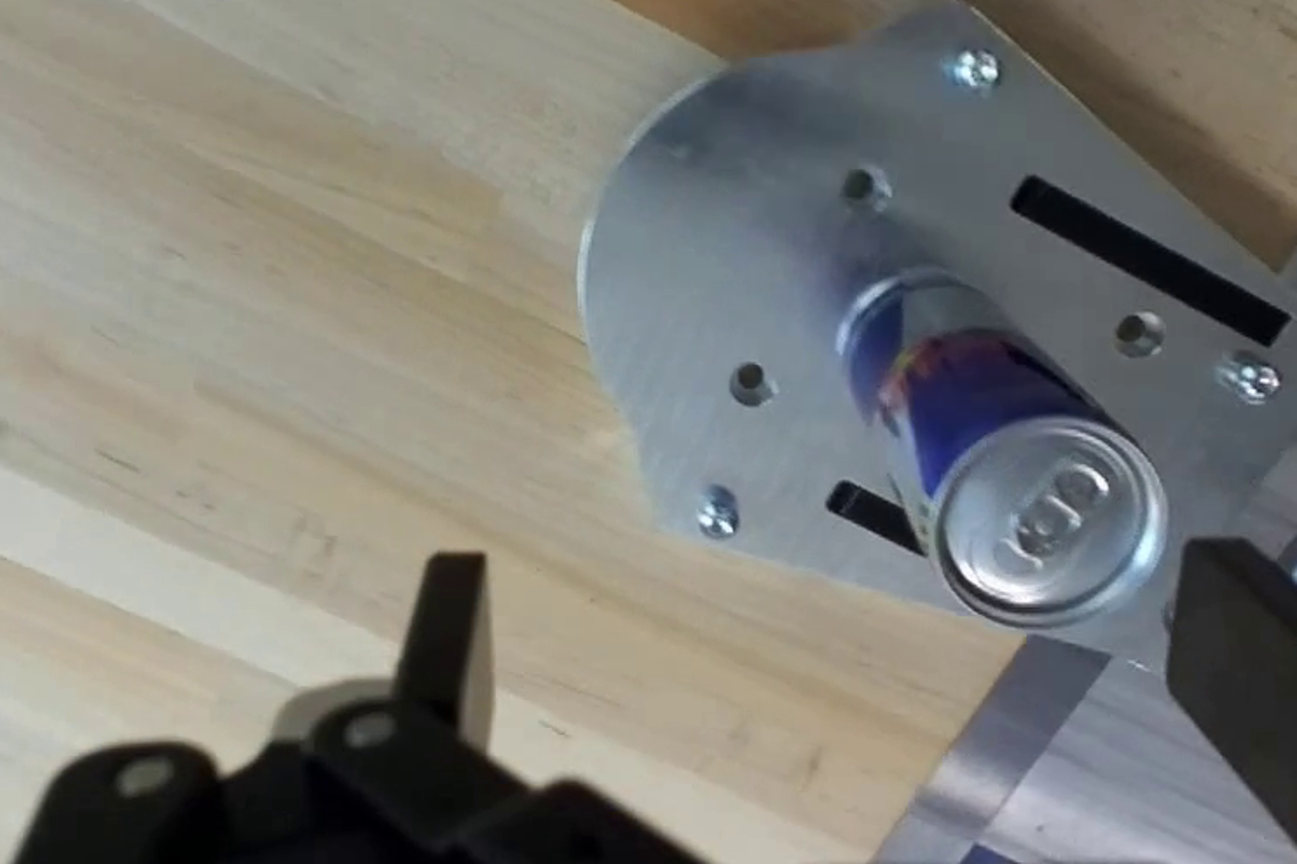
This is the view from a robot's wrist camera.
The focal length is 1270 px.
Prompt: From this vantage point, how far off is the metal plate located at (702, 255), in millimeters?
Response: 399 mm

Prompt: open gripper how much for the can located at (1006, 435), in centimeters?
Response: 4.8 cm

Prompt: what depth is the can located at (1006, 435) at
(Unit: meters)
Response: 0.282 m

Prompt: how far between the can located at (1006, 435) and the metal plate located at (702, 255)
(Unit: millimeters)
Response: 142 mm

